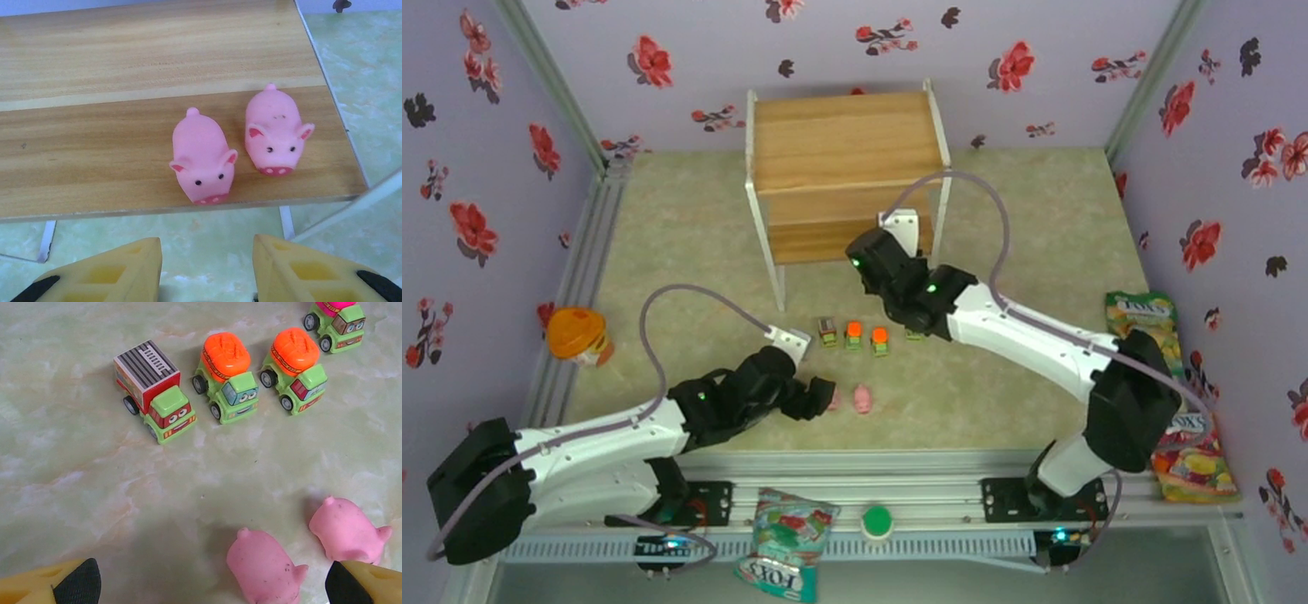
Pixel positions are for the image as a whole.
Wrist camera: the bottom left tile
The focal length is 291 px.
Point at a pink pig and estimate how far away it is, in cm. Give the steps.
Pixel: (265, 573)
Endpoints: (232, 545), (294, 598)
Span in the image = sqrt((294 - 232)^2 + (598 - 545)^2) = 82 px
Physical span ≈ 4.0 cm
Distance = focal length * physical span / span in the image = 291 * 4.0 / 82 = 14.2 cm
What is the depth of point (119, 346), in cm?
20.7
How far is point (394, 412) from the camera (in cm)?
22.7
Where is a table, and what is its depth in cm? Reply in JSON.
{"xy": [49, 480], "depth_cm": 16.7}
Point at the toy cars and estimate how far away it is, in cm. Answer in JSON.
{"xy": [230, 373], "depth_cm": 17.6}
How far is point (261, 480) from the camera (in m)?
0.189
